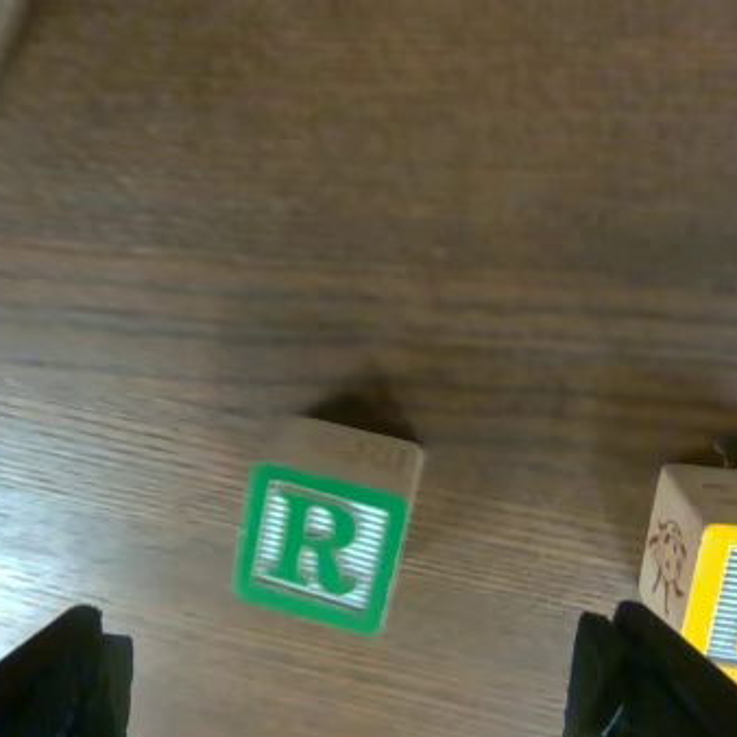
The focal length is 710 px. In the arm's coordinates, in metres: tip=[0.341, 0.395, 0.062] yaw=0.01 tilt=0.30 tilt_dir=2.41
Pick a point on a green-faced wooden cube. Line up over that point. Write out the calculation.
Green-faced wooden cube: at (334, 480)
Spot straight below the gripper: (357, 535)
Gap right in the picture ≈ -0.004 m
Gap up in the picture ≈ 0.010 m
Picture right, in the arm's axes = (cos(yaw), sin(yaw)) = (cos(0.01), sin(0.01)) = (1.000, 0.010)
Picture up, in the arm's axes = (-sin(yaw), cos(yaw)) = (-0.010, 1.000)
Move = gap right × picture right + gap up × picture up = -0.004 × (1.000, 0.010) + 0.010 × (-0.010, 1.000) = (-0.004, 0.010) m
New position = tip + move = (0.341, 0.395) + (-0.004, 0.010) = (0.337, 0.405) m
Length of the move = √((-0.004)² + 0.010²) = 0.011 m
Lined up before the move (within 0.02 m)? 0.011 < 0.02, so yes
